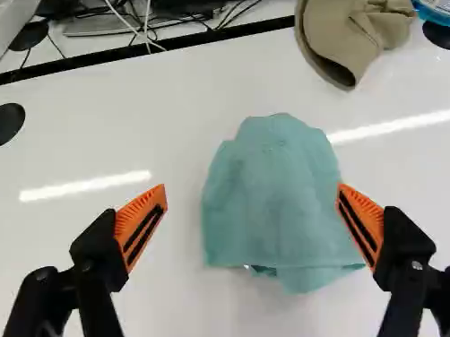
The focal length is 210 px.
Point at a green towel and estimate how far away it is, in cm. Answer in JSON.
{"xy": [271, 220], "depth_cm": 21.5}
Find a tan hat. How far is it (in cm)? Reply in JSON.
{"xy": [354, 12], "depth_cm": 37.0}
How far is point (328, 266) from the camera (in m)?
0.196
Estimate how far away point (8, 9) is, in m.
0.398
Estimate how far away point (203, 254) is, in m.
0.249
